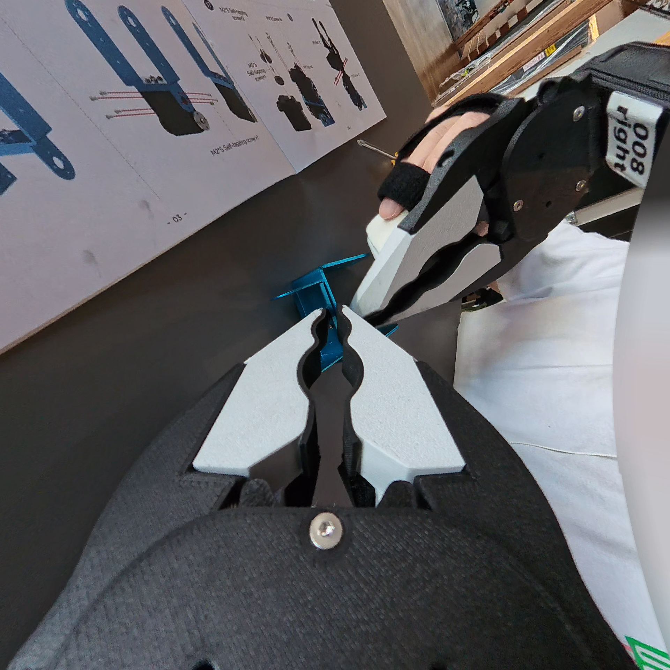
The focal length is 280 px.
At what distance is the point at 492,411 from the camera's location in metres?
0.255

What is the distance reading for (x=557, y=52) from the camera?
3.888 meters

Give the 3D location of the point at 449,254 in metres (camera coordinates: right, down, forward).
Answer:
(0.071, -0.050, 0.174)

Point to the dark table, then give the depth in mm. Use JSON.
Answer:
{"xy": [127, 362], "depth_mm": 103}

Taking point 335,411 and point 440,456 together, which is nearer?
point 440,456

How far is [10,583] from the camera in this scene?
75mm

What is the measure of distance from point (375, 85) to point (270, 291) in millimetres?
314

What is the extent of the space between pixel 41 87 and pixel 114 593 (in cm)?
14.9

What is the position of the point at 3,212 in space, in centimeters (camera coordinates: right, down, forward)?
(-10.2, -3.8, 8.6)

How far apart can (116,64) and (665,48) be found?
0.227 m

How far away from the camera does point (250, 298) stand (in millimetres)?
146

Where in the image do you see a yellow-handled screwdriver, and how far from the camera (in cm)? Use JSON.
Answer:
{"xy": [378, 150], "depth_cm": 28.6}

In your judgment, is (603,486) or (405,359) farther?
(603,486)

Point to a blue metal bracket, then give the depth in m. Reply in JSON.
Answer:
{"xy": [314, 290], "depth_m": 0.157}

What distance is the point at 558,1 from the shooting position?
12.203ft

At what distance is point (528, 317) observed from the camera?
285 millimetres

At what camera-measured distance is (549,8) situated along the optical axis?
3857 millimetres

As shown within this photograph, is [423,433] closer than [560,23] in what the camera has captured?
Yes

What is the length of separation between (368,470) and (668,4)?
7152 mm

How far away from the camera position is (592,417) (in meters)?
0.209
